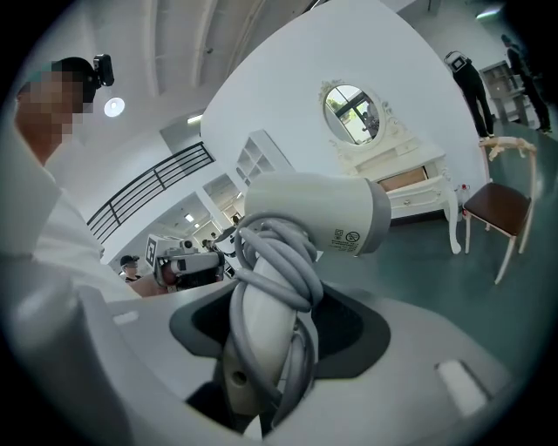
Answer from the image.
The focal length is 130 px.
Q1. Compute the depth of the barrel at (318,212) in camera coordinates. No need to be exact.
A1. 10 centimetres

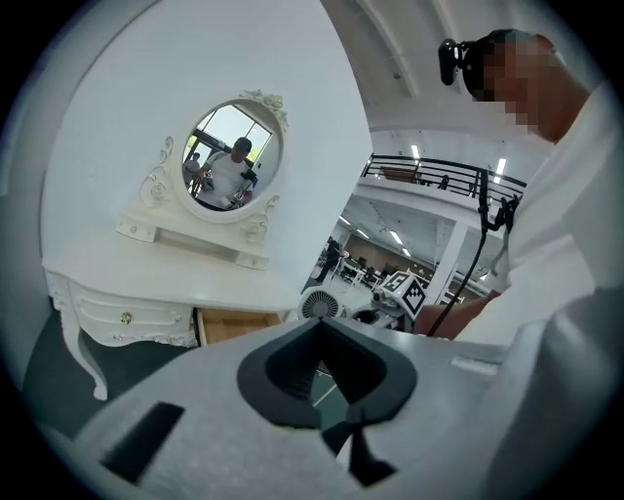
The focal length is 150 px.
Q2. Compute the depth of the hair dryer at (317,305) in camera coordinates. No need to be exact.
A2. 23 centimetres

